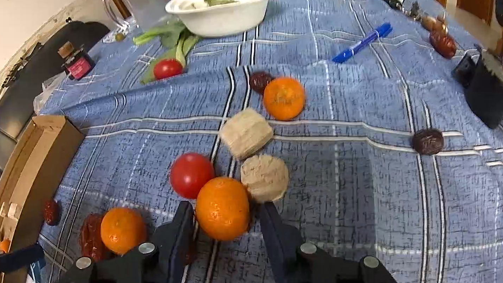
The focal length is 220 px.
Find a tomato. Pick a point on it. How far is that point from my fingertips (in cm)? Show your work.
Where the fingertips would meet: at (226, 210), depth ≈ 12.9 cm
Tomato: at (191, 174), depth ≈ 12.8 cm
Forward = object depth − fingertip depth = 12.8 − 12.9 = -0.1 cm
Right of the fingertips ≈ -2.1 cm
Down from the fingertips ≈ -2.3 cm
Distance = √(forward² + right² + down²) = √((-0.1)² + (-2.1)² + (-2.3)²) = 3.1 cm
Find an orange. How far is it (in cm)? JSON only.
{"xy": [223, 213], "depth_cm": 10.4}
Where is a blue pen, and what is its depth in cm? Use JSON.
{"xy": [363, 42], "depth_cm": 17.6}
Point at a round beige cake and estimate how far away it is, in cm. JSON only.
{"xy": [265, 177], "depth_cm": 11.8}
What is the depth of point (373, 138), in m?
0.126
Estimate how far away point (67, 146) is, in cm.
21.4
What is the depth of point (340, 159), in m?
0.128
